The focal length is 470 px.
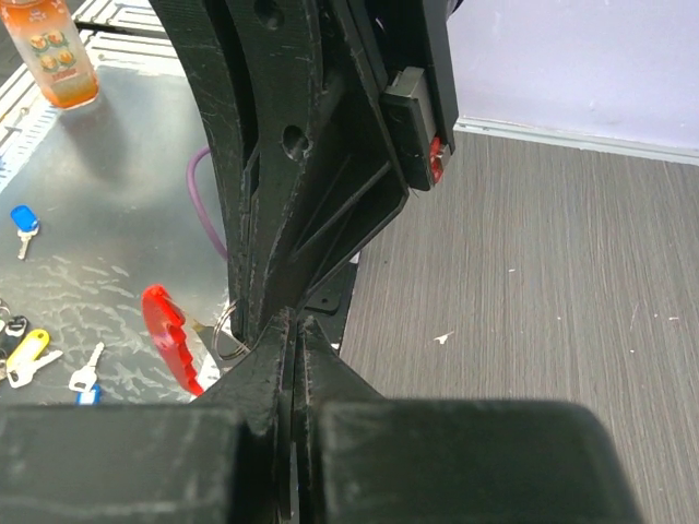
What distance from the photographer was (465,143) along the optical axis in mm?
654

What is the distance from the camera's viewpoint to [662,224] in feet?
1.952

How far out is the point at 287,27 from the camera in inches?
4.03

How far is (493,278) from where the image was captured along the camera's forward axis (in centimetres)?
53.6

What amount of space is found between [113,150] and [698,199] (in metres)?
0.753

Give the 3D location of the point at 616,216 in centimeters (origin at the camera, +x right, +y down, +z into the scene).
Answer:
(31.9, -5.4, 59.7)

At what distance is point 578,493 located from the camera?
3.2cm

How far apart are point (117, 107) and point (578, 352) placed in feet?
2.201

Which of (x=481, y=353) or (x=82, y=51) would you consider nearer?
(x=481, y=353)

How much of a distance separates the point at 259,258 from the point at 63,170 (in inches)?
22.55

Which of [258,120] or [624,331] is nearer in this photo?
[258,120]

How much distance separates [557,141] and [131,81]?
627mm

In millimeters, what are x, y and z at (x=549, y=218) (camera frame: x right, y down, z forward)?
(238, -51, 589)

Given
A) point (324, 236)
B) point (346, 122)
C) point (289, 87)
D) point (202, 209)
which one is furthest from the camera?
point (202, 209)

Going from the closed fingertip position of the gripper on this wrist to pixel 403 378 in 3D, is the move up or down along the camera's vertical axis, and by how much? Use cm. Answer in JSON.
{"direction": "down", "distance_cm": 9.3}

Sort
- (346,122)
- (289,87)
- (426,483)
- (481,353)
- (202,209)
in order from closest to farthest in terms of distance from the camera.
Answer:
(426,483), (289,87), (346,122), (481,353), (202,209)

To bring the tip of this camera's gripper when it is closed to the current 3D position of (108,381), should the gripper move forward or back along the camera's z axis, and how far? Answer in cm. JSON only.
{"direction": "forward", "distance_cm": 28.9}

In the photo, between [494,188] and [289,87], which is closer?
[289,87]

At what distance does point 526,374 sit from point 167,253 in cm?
40.2

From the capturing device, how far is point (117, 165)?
597mm

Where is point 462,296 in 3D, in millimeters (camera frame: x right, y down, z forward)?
(120, 37, 521)

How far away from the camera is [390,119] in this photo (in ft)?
0.464

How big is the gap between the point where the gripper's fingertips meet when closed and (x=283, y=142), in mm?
56

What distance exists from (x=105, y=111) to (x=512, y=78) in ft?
1.923

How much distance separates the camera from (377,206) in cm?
17.6

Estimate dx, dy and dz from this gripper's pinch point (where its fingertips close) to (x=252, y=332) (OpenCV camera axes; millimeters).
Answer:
(-16, 4, 11)

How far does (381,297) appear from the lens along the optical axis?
0.514 metres
